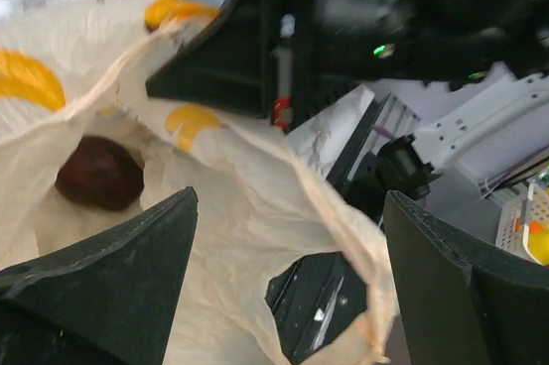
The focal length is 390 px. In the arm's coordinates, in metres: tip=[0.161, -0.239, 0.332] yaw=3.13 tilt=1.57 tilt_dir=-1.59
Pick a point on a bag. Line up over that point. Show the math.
Bag: pixel (68, 66)
Spot straight below the gripper: (130, 357)
Offset right in the image ~ -0.097 m
Offset up in the image ~ 0.065 m
Image right, in the arm's axes = (cos(yaw), sin(yaw)) = (cos(3.13), sin(3.13)) = (-1.000, 0.012)
Image up, in the arm's axes = (-sin(yaw), cos(yaw)) = (-0.012, -1.000)
Move = offset right * image right + offset up * image up = -0.097 * (-1.000, 0.012) + 0.065 * (-0.012, -1.000) = (0.096, -0.066) m
Target = tip + move = (0.161, -0.239) + (0.096, -0.066) = (0.257, -0.305) m
Distance to move = sqrt(0.096**2 + (-0.066)**2) = 0.116 m
Lined up already (within 0.02 m)? 0.116 >= 0.02, so no
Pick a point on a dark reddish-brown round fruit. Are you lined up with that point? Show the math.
Dark reddish-brown round fruit: pixel (101, 177)
Spot straight below the gripper: (130, 357)
Offset right in the image ~ -0.077 m
Offset up in the image ~ 0.145 m
Image right, in the arm's axes = (cos(yaw), sin(yaw)) = (cos(3.13), sin(3.13)) = (-1.000, 0.012)
Image up, in the arm's axes = (-sin(yaw), cos(yaw)) = (-0.012, -1.000)
Move = offset right * image right + offset up * image up = -0.077 * (-1.000, 0.012) + 0.145 * (-0.012, -1.000) = (0.075, -0.146) m
Target = tip + move = (0.161, -0.239) + (0.075, -0.146) = (0.236, -0.385) m
Distance to move = sqrt(0.075**2 + (-0.146)**2) = 0.164 m
Lined up (within 0.02 m)? 0.164 >= 0.02, so no
